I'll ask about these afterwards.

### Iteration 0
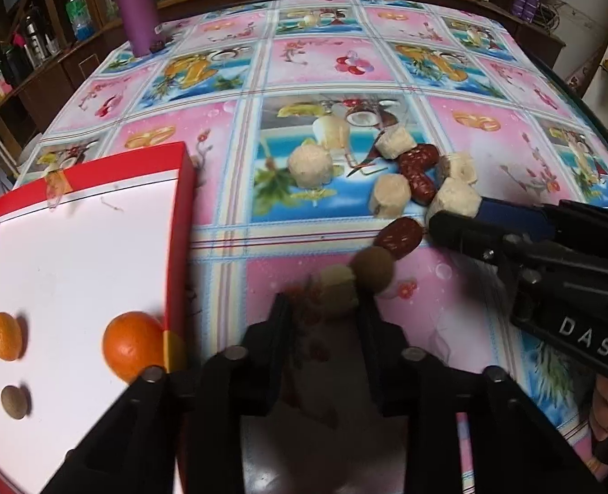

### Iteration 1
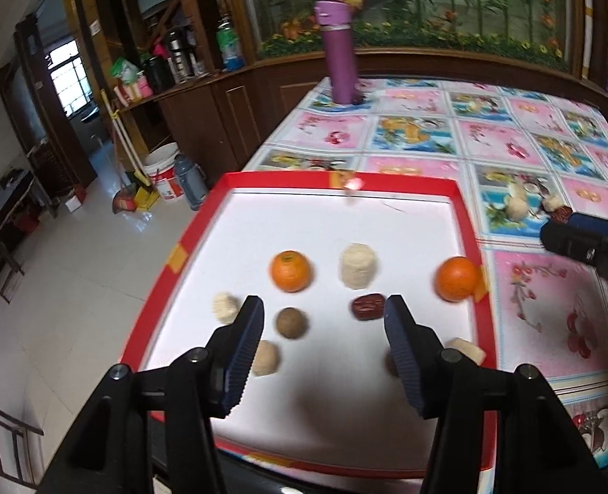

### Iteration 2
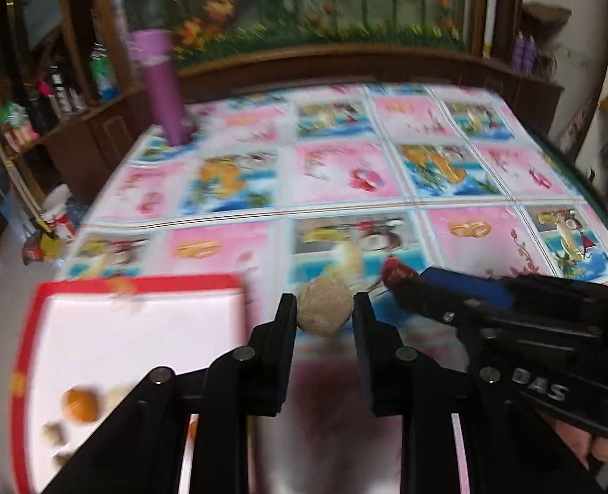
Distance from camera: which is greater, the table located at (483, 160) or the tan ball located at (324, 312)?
table
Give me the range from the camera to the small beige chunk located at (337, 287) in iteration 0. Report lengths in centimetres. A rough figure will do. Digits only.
12
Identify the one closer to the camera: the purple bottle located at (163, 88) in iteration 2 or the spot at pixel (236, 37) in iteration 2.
purple bottle located at (163, 88) in iteration 2
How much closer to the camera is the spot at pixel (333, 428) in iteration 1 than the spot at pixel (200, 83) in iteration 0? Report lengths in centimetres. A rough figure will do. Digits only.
8
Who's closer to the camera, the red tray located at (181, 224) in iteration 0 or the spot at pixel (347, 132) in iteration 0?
red tray located at (181, 224) in iteration 0
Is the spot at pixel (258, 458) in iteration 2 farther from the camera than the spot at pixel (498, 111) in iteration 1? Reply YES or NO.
NO.
